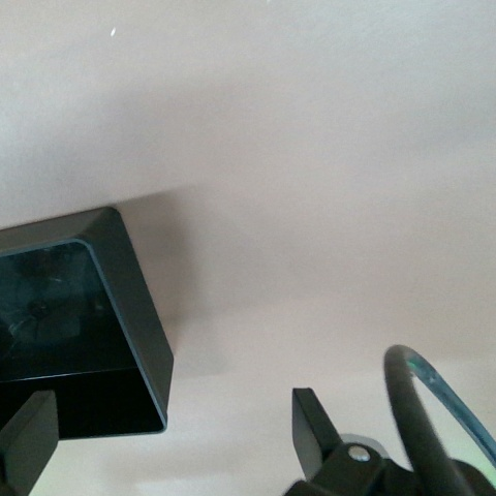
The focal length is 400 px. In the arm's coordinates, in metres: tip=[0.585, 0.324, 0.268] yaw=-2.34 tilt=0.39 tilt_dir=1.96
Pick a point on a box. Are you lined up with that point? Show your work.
Box: pixel (140, 310)
Spot straight below the gripper: (230, 189)
Offset right in the image ≈ -0.086 m
Offset up in the image ≈ -0.118 m
Image right, in the arm's axes = (cos(yaw), sin(yaw)) = (cos(-2.34), sin(-2.34)) = (-0.696, -0.718)
Image up, in the arm's axes = (-sin(yaw), cos(yaw)) = (0.718, -0.696)
Move = offset right × image right + offset up × image up = -0.086 × (-0.696, -0.718) + (-0.118) × (0.718, -0.696) = (-0.025, 0.144) m
Goal = tip + move = (0.585, 0.324) + (-0.025, 0.144) = (0.560, 0.468) m
Length of the move = √((-0.025)² + 0.144²) = 0.146 m
Lined up (within 0.02 m)? 0.146 ≥ 0.02, so no
